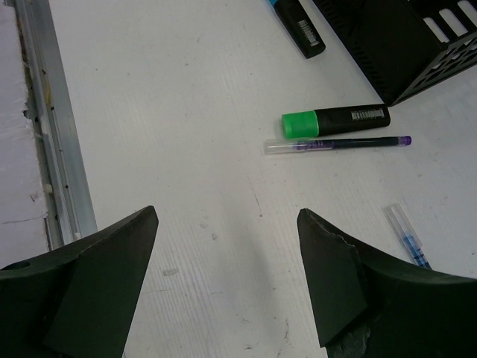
<question>Which of the blue pen at (408, 237) or the purple pen at (339, 143) survives longer if the picture is cropped upward from its bottom?</question>
<answer>the purple pen</answer>
<question>If this image were displayed normally, would the purple pen at (339, 143) show up on the right or left half?</question>
<answer>right</answer>
